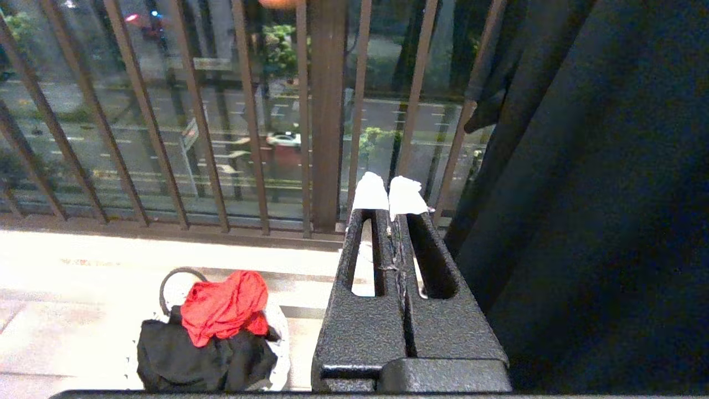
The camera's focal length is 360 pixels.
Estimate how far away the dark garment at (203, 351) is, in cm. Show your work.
Physical span ≈ 31.2 cm
Endpoints: (137, 351), (271, 351)
Span in the image = 271 - 137 = 134 px
Distance from the camera = focal length * physical span / span in the image = 360 * 31.2 / 134 = 83.8 cm
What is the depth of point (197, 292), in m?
0.92
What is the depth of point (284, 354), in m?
0.87
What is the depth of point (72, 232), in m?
1.18
